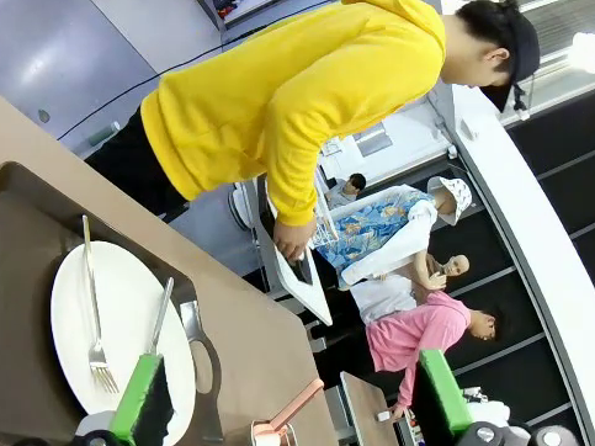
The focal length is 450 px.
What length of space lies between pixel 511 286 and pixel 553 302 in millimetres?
427

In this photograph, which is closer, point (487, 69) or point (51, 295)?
point (51, 295)

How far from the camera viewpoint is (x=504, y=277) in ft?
11.904

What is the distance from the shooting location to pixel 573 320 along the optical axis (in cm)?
312.5

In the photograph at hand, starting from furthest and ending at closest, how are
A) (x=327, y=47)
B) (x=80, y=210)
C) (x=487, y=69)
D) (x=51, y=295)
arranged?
(x=487, y=69) > (x=327, y=47) > (x=80, y=210) > (x=51, y=295)

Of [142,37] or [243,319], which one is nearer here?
[243,319]

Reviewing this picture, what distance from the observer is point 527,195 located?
3638mm

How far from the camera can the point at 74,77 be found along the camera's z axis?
2137 millimetres

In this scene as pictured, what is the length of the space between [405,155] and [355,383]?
2650 mm

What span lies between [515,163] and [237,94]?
3.656 meters

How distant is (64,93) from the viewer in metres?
2.008

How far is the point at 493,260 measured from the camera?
371.7cm

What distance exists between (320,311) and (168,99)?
3.487 ft

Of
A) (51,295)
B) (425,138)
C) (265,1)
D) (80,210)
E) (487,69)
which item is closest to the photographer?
(51,295)

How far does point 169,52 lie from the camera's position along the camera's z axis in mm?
3691

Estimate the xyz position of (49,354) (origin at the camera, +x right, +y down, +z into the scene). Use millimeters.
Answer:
(-244, 128, 381)

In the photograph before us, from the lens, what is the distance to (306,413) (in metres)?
1.022

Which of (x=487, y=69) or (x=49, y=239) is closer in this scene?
(x=49, y=239)

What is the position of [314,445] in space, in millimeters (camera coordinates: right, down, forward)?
(43, 527, 974)

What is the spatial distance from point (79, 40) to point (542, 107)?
4051 mm

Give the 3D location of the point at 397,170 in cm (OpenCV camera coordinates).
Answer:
(98.8, -52.1, 434.5)

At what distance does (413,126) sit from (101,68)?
121.72 inches

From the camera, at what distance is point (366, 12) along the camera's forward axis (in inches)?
30.73
